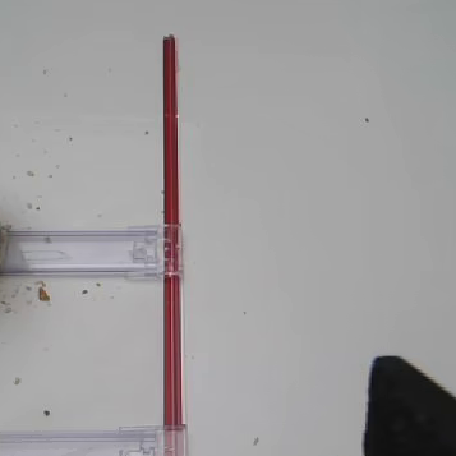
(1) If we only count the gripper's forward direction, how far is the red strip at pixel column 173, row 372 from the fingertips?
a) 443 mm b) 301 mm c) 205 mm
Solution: c
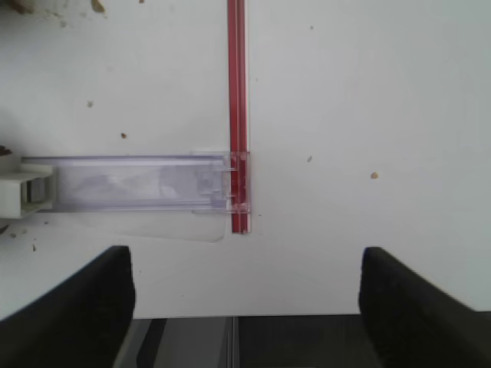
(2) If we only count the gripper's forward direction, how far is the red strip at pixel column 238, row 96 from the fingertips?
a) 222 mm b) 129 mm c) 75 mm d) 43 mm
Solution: b
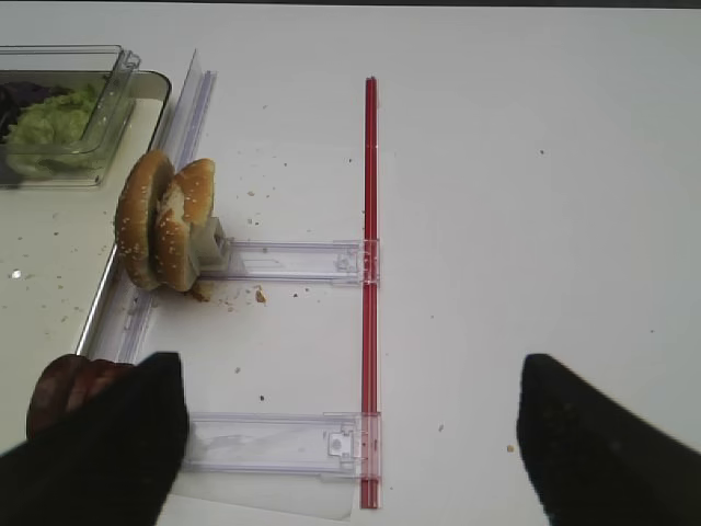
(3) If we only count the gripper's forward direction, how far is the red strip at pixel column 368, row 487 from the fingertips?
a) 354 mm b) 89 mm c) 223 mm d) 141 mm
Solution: d
